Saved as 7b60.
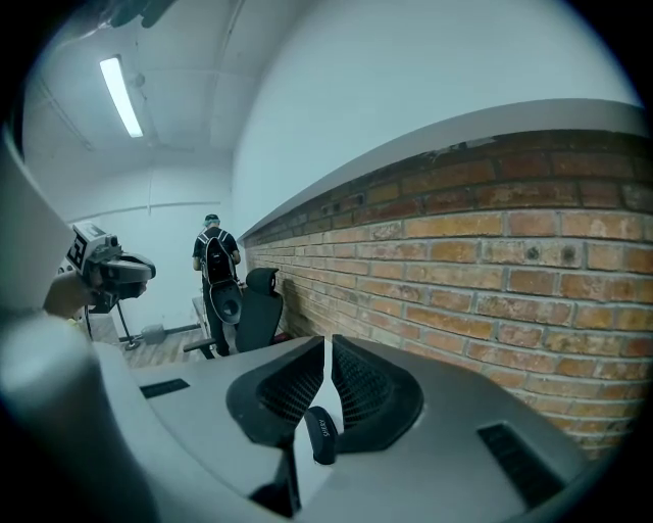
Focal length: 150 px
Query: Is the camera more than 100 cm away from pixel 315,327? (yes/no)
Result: No.
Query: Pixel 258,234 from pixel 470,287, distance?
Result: 175 cm.
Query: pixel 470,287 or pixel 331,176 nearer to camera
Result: Pixel 470,287.
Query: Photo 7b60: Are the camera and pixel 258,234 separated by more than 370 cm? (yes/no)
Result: No.
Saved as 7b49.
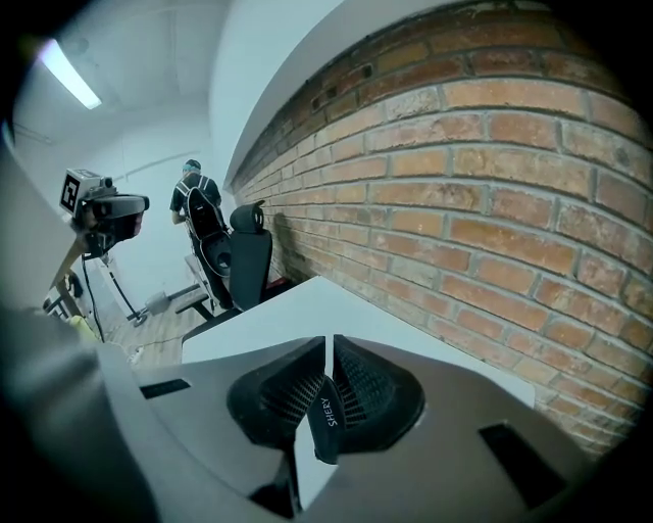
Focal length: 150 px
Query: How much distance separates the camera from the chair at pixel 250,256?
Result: 75 cm.
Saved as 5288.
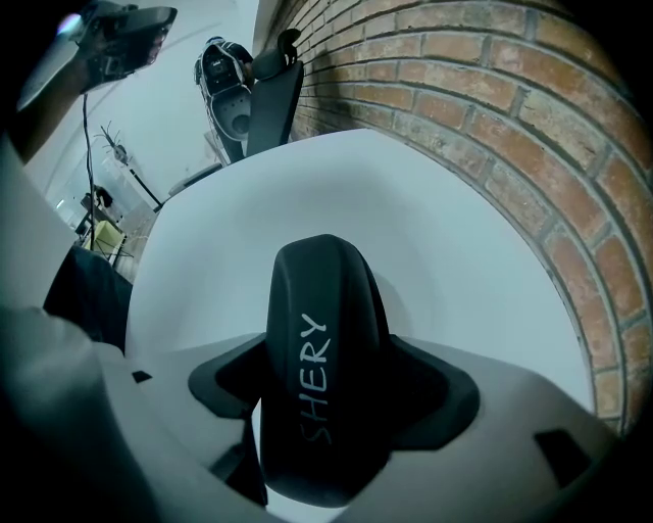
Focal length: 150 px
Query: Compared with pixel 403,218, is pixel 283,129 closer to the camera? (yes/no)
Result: No.
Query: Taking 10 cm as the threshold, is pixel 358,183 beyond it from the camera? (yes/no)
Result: Yes.
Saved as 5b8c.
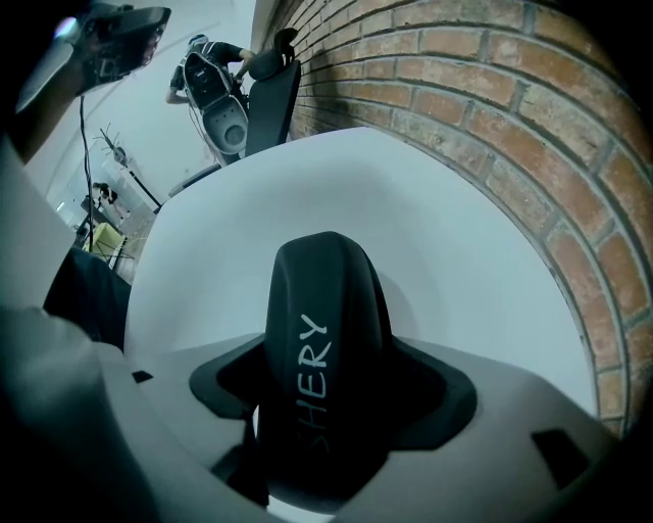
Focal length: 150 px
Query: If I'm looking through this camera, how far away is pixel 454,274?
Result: 13 cm.
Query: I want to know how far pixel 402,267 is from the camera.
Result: 14 cm.
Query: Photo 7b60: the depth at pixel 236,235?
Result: 215 cm.
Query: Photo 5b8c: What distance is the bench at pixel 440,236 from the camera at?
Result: 15 cm.
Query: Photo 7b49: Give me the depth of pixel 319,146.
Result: 41 cm.
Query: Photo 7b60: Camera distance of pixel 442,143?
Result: 23 cm.
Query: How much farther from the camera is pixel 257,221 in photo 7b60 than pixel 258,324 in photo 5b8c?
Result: 89 cm.
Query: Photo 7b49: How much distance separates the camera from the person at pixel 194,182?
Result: 105 cm.
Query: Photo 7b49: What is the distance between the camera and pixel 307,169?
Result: 50 cm.
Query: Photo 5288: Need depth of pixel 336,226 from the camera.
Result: 18 cm.
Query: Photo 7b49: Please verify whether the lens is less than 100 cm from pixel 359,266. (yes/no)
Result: Yes.
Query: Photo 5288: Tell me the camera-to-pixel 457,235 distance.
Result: 16 cm.
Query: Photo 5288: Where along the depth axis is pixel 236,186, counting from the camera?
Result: 24 cm.
